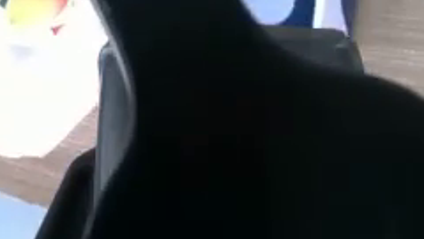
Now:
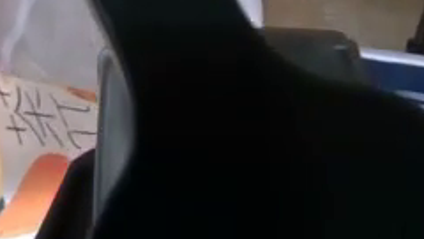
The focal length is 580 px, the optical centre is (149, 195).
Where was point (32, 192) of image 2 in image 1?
out of view
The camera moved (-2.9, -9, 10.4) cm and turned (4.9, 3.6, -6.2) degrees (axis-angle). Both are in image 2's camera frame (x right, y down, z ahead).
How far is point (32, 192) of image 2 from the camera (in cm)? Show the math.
Match in image 1: out of view, so can't triangulate
Depth by eye ≈ 21.2 cm
